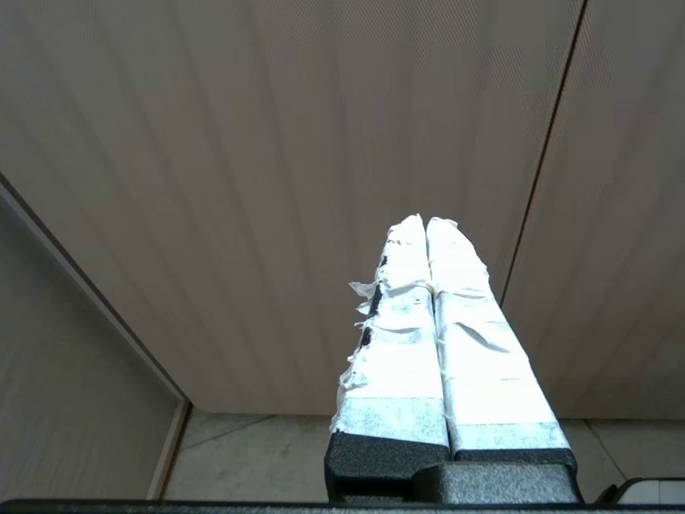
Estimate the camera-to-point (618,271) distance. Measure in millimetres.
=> 413mm
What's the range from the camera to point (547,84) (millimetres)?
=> 284mm
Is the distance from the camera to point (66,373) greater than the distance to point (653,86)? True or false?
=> true
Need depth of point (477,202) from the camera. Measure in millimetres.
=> 364mm
